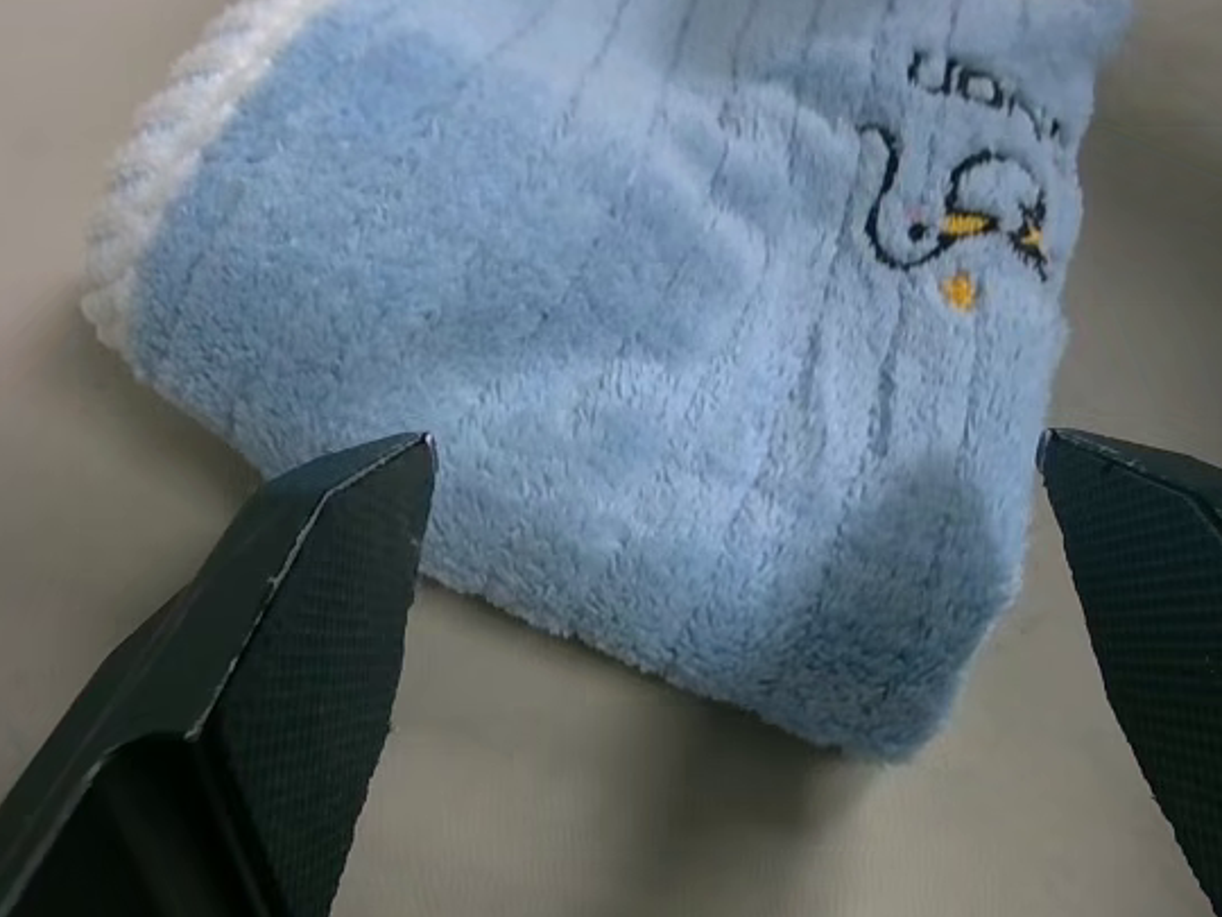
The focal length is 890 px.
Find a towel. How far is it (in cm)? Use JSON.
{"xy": [616, 247], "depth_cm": 12.1}
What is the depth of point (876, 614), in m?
0.104
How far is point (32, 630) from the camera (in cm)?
10.3
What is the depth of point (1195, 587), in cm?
7.2
